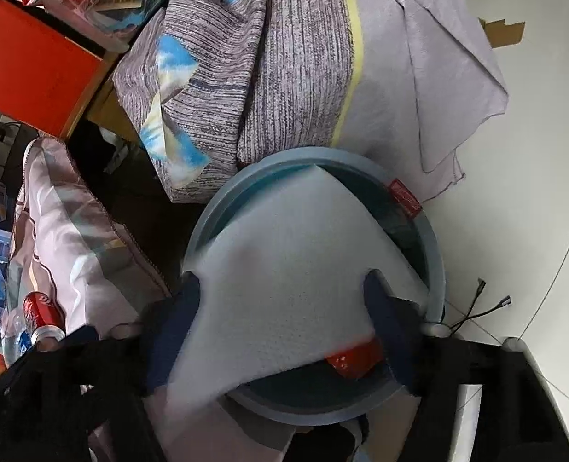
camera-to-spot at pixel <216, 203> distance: 10.6 inches
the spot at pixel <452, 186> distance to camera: 21.4 inches
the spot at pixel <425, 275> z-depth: 7.2 inches
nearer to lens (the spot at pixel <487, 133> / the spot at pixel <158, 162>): The spot at pixel <158, 162>
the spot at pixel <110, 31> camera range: 12.1 inches
